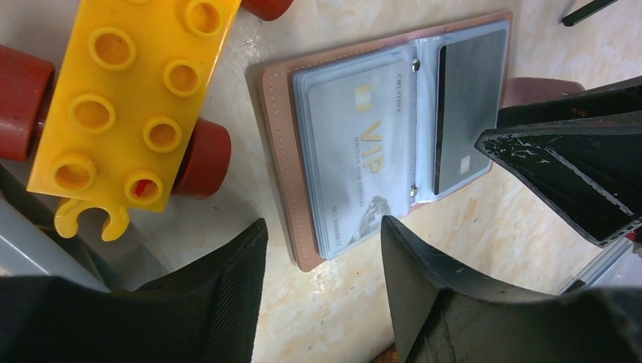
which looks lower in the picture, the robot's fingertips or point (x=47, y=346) In the picture, point (x=47, y=346) appears lower than the robot's fingertips.
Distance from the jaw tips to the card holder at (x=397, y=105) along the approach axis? I'd say 4.7 centimetres.
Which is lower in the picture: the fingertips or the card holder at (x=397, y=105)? The fingertips are lower in the picture.
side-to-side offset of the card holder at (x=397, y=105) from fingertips 3.4 centimetres to the right, more or less.
